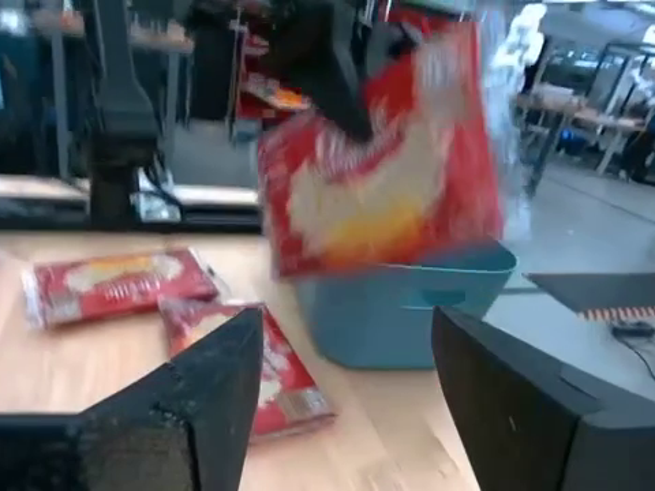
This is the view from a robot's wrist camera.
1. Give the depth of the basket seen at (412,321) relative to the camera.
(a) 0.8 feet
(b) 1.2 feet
(b)
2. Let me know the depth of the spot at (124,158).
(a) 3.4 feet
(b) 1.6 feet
(b)
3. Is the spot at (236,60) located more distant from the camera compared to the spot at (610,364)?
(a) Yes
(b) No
(a)
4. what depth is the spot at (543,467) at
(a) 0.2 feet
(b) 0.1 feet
(a)
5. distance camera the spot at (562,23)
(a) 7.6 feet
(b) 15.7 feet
(b)
